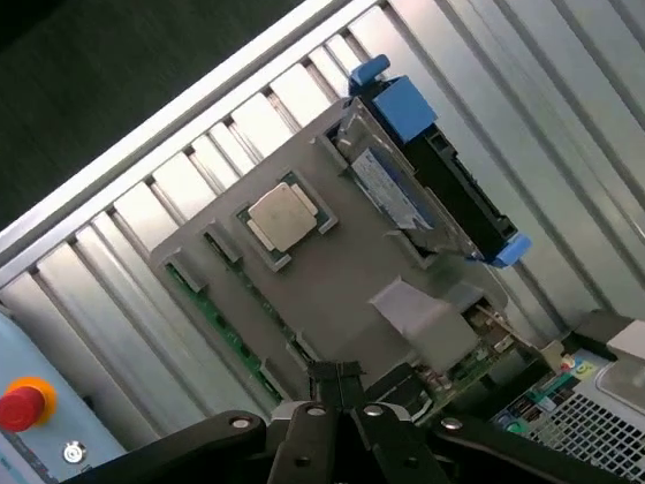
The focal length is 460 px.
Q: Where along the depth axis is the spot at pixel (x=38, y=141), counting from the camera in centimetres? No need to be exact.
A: approximately 119 cm
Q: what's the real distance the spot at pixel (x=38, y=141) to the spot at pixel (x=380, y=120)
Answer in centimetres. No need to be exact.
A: approximately 127 cm
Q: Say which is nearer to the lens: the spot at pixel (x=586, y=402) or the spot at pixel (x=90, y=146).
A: the spot at pixel (x=586, y=402)
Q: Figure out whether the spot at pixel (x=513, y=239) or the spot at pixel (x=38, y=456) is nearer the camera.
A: the spot at pixel (x=513, y=239)
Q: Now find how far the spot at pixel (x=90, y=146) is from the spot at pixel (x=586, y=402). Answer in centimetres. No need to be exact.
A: approximately 125 cm
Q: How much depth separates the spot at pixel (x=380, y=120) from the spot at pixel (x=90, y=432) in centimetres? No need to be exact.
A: approximately 12 cm
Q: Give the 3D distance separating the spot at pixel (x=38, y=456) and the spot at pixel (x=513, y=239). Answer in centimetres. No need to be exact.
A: approximately 36 cm
